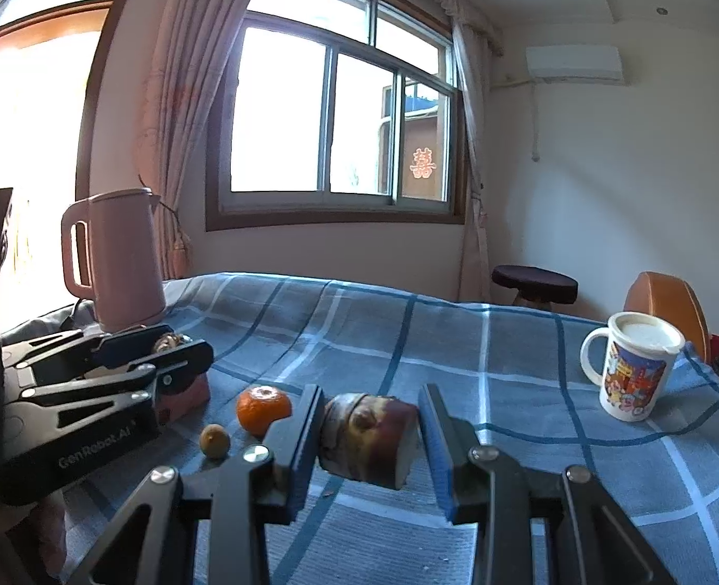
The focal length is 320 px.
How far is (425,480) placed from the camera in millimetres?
196

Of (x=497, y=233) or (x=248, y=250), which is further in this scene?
(x=497, y=233)

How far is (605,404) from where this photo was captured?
258 millimetres

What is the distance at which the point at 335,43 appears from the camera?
135.4 cm

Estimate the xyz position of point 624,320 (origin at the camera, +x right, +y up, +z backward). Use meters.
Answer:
(0.298, -0.026, -0.265)

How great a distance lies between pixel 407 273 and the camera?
2062 millimetres

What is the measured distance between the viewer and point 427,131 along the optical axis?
6.911 feet

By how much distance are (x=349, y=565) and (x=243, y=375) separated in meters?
0.245

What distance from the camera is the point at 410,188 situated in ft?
6.930

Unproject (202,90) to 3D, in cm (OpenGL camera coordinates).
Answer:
(-57.0, 74.2, -88.9)

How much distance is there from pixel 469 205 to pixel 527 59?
4.567 ft

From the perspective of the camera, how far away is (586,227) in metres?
1.890

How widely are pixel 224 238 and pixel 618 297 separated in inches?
99.02

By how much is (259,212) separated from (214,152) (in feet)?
1.111

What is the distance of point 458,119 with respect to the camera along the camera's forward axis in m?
2.127

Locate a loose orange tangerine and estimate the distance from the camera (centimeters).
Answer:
(262, 409), 23.2 centimeters

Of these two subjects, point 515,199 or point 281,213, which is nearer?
point 281,213

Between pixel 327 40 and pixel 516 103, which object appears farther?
pixel 516 103
